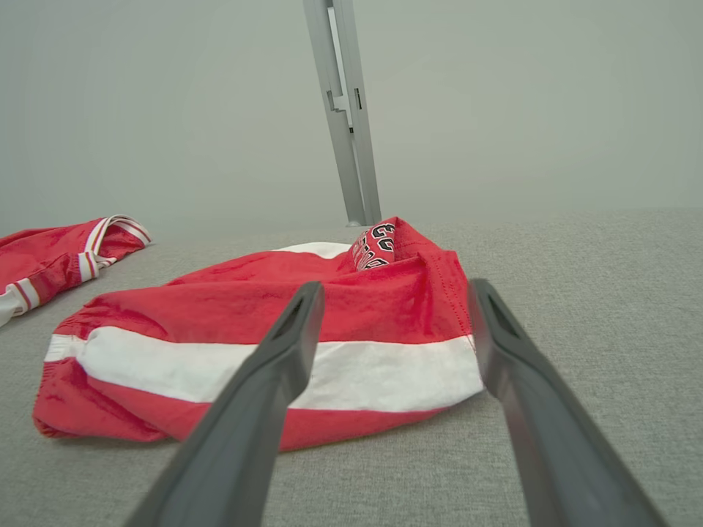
is the surface at <116, 431> further away than 320 millimetres from cam
=> No
please estimate depth for the surface at <644, 414>
A rough figure will do. Write numbers in words.
=> One hundred eighty-four millimetres
depth of the surface at <408, 370>
A rough figure will do. Write numbers in words.
=> Two hundred four millimetres
Check: the surface at <27, 106> nearer than 300 millimetres to camera?
=> No
what is distance of the surface at <590, 140> to the camera
A rough figure will do. Write numbers in words.
=> Six hundred nine millimetres
